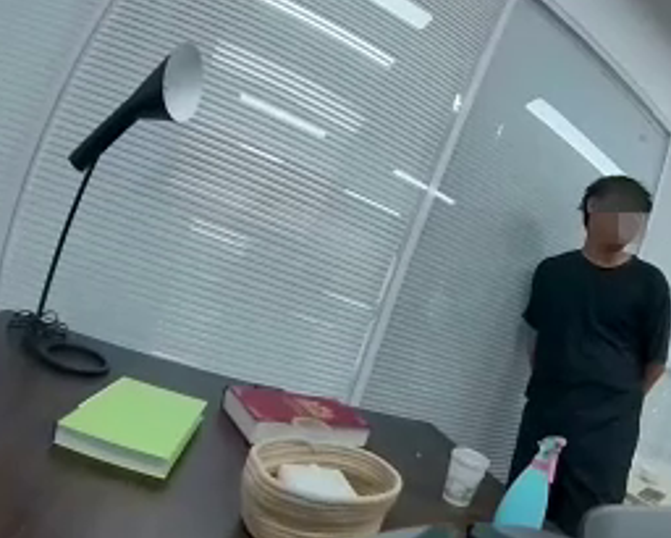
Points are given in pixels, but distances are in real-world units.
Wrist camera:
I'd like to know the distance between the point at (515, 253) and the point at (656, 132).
109.3cm
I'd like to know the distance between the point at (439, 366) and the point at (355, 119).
81.9cm
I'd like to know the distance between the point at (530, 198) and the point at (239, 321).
106.2cm
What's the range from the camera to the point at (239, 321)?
111.0cm
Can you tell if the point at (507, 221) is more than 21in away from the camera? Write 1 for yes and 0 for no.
1
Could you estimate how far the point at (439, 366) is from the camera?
126.2cm
